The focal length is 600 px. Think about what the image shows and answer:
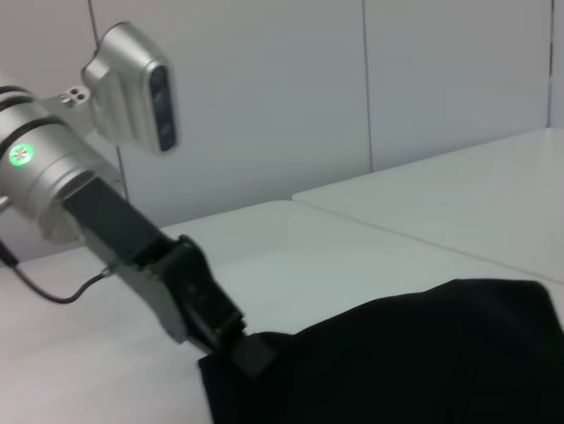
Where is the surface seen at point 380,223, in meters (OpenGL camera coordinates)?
(0.115, -0.013, -0.698)

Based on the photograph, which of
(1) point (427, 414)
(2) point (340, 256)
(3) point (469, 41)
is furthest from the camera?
(3) point (469, 41)

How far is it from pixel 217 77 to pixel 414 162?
14.25 inches

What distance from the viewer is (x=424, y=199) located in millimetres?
775

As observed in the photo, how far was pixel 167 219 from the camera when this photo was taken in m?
0.84

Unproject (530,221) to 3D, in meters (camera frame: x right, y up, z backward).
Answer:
(0.269, -0.010, -0.647)

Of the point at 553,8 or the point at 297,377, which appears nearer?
the point at 297,377

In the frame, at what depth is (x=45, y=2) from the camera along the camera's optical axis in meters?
0.72

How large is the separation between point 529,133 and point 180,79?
2.179 ft

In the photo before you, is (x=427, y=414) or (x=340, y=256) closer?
(x=427, y=414)

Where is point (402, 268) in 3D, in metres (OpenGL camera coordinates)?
(0.112, -0.053, -0.557)

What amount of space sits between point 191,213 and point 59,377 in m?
0.43

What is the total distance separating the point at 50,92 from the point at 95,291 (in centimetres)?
28.6

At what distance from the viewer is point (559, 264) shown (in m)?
0.53

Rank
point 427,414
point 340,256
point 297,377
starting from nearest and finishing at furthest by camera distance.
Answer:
point 427,414 < point 297,377 < point 340,256

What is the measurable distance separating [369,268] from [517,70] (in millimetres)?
667

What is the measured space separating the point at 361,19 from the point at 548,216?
423mm

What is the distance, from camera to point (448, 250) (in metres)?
0.59

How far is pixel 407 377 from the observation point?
37.0cm

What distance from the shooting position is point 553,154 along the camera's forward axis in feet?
3.08

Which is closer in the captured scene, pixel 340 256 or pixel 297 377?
pixel 297 377

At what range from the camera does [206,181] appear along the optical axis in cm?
85.3

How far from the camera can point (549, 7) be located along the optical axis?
1.06 meters
